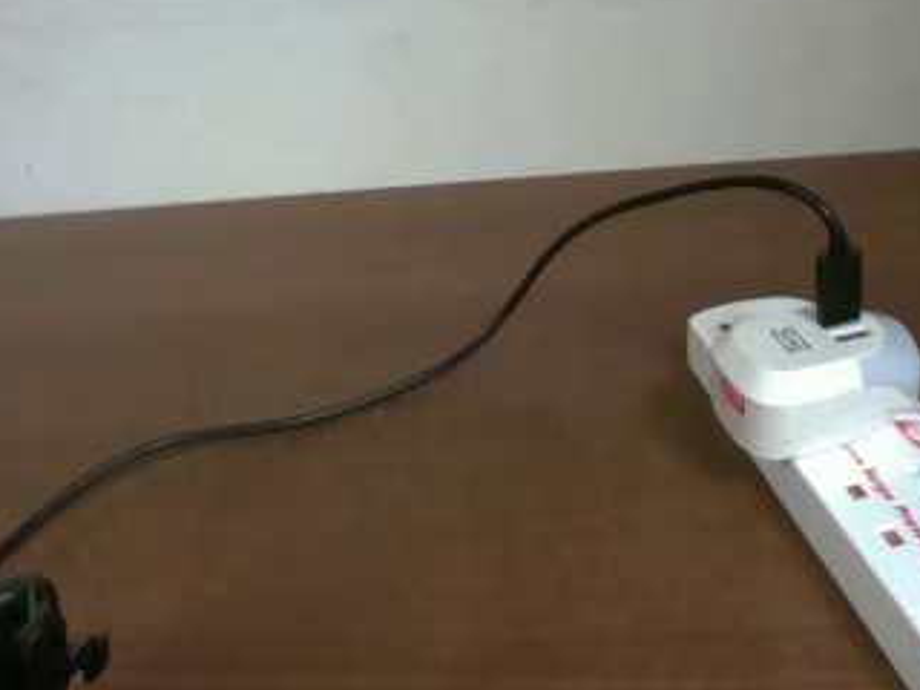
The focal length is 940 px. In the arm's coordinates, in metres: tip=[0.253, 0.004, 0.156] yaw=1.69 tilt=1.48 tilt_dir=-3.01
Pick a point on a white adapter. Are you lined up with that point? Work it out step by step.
White adapter: at (792, 363)
Spot straight below the gripper: below the image
Error right in the image: about 0.080 m
Error up in the image: about 0.200 m
Image right, in the arm's axes = (cos(yaw), sin(yaw)) = (cos(1.69), sin(1.69)) = (-0.119, 0.993)
Image up, in the arm's axes = (-sin(yaw), cos(yaw)) = (-0.993, -0.119)
Move = error right * image right + error up * image up = 0.080 * (-0.119, 0.993) + 0.200 * (-0.993, -0.119) = (-0.208, 0.056) m
New position = tip + move = (0.253, 0.004) + (-0.208, 0.056) = (0.045, 0.060) m
Distance to move = sqrt((-0.208)^2 + 0.056^2) = 0.215 m
Lined up (within 0.02 m)? 0.215 >= 0.02, so no
